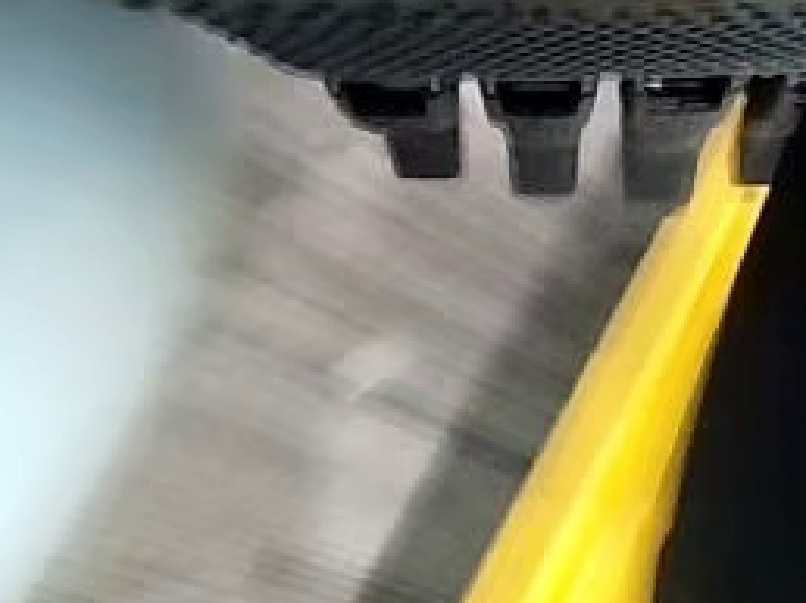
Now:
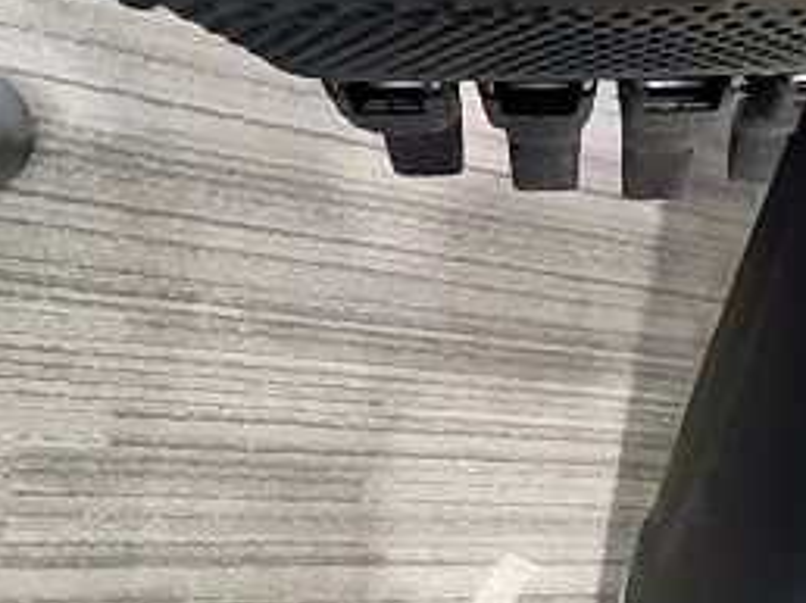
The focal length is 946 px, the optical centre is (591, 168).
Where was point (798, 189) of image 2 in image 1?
on the gripper
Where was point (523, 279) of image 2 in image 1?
hidden
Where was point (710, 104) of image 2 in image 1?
on the gripper
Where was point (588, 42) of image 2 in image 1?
on the gripper
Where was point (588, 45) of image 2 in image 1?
on the gripper
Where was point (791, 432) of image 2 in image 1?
on the gripper
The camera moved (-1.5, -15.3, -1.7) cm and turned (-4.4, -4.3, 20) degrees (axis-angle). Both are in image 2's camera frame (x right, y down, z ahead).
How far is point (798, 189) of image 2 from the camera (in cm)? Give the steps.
Match in image 1: it moves with the camera, so can't triangulate
Estimated depth: about 7.1 cm
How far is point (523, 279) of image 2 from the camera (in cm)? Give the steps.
Match in image 1: hidden, so can't triangulate
Estimated depth: about 58.1 cm
